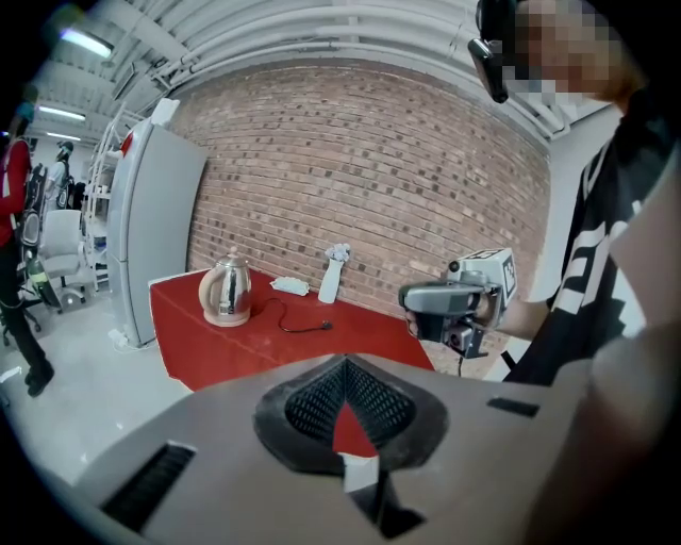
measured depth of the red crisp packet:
no red crisp packet in this image
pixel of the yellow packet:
no yellow packet visible
the slim white vase camera depth:
34.0 inches
pixel of the flat white packet:
column 289, row 284
camera proximity the kettle vs the spot at pixel column 396, row 398:
the spot at pixel column 396, row 398
